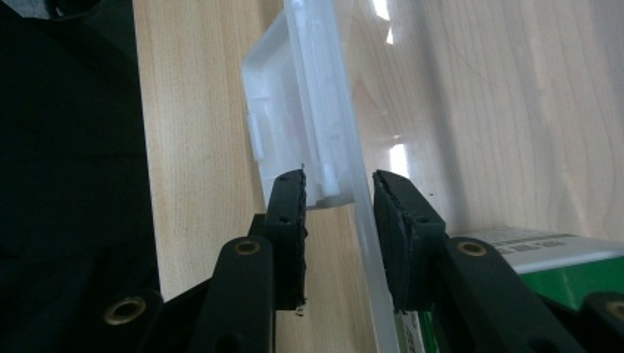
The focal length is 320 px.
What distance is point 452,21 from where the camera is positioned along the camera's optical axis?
0.617ft

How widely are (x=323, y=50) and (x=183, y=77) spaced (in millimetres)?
132

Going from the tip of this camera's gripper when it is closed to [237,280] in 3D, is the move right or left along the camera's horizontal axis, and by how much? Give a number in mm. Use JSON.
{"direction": "left", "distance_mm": 23}

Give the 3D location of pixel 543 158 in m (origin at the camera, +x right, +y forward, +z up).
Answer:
(0.132, 0.180, 0.010)

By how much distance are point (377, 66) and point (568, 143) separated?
117 mm

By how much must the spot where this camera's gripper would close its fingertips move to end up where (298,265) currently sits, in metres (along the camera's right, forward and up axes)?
(-0.012, -0.034, -0.015)

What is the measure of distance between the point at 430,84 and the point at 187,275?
178 mm

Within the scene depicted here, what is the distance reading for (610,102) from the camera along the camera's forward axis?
7.15 inches

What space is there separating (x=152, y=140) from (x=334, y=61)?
0.14m

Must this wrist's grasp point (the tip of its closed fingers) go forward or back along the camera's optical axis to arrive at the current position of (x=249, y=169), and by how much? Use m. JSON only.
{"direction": "forward", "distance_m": 0.074}

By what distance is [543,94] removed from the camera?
18.3 cm

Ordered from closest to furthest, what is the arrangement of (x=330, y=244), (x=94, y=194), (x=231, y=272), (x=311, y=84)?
(x=231, y=272) → (x=311, y=84) → (x=330, y=244) → (x=94, y=194)

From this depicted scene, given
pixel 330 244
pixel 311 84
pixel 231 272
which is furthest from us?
pixel 330 244

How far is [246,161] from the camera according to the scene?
18.7cm

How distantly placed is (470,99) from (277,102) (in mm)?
123

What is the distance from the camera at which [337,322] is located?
0.18 meters

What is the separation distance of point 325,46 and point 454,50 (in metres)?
0.13

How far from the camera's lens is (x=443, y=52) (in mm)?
187

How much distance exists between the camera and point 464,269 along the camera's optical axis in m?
0.06

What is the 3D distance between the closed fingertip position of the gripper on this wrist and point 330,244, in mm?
76

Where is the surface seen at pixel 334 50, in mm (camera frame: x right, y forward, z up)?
(7, 92, 36)

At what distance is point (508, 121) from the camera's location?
0.597ft

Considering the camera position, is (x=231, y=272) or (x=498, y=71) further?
(x=498, y=71)

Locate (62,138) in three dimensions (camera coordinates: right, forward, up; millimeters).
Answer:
(-156, 199, 23)

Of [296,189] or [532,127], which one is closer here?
[296,189]

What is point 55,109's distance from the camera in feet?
0.66

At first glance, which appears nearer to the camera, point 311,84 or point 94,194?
point 311,84
